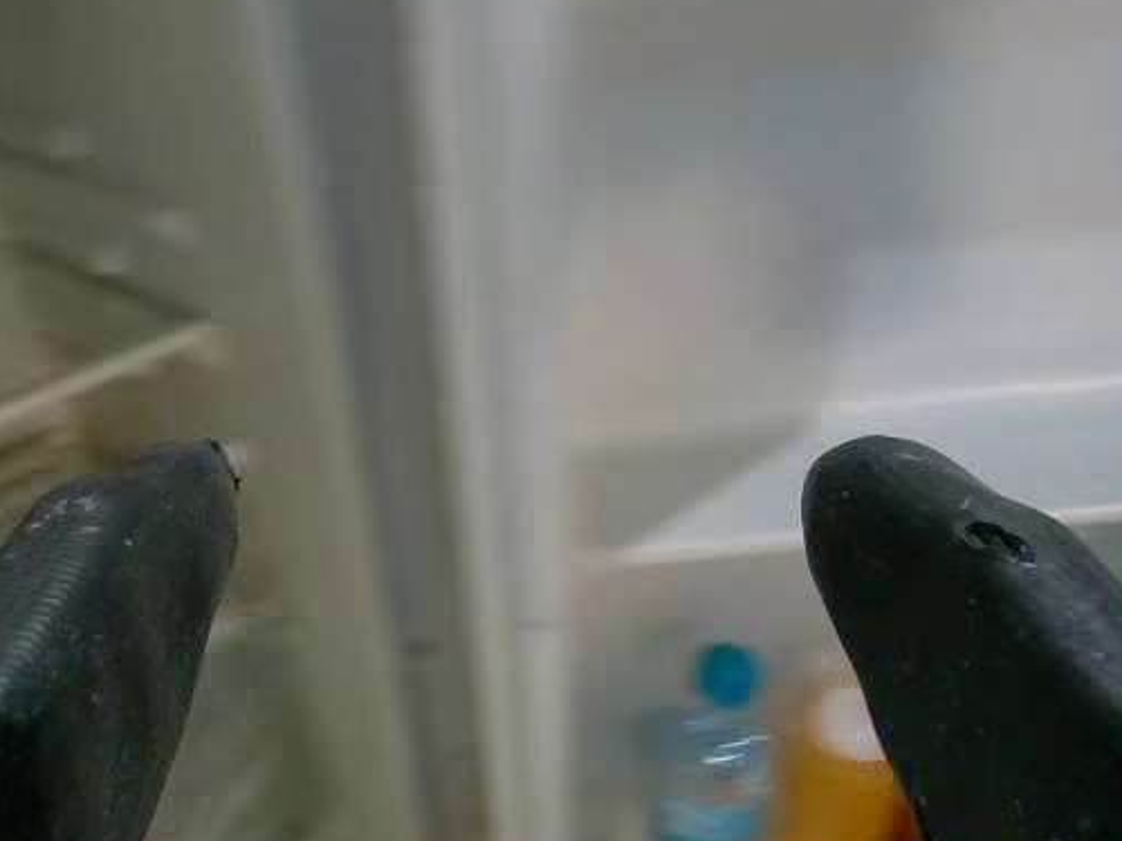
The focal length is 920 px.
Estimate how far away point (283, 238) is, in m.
0.357
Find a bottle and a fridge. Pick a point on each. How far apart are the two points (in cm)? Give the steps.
Bottle: pixel (710, 750), depth ≈ 44.5 cm
Fridge: pixel (530, 223), depth ≈ 24.3 cm
Difference in the image plane ≈ 23.3 cm
Depth difference = 44.5 - 24.3 = 20.2 cm
Straight-line distance = √(difference in the image plane² + depth difference²) = √(23.3² + 20.2²) = 30.8 cm
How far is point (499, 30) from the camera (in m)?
0.221
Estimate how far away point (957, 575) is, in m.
0.074
